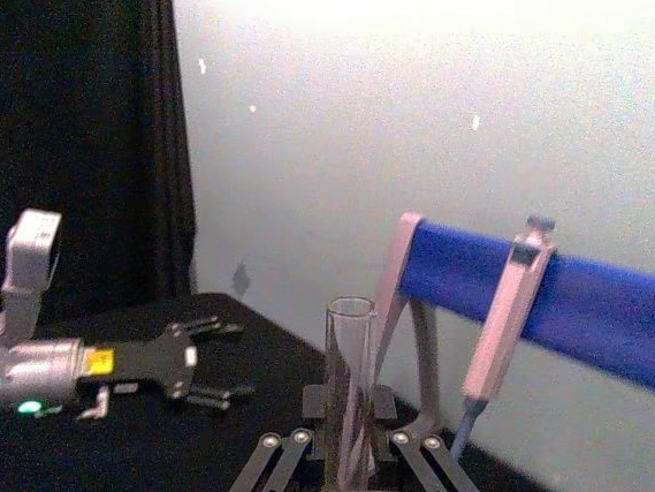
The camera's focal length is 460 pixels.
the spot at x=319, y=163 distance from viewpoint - 67.1 cm
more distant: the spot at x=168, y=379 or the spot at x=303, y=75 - the spot at x=303, y=75
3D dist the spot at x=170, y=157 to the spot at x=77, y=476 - 68.1 cm
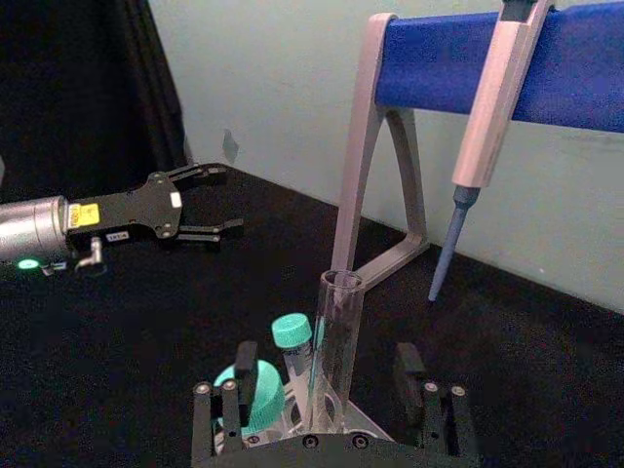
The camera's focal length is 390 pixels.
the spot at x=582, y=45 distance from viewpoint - 22.3 cm
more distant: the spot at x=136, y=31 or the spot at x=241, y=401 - the spot at x=136, y=31
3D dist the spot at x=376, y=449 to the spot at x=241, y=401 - 5.6 cm
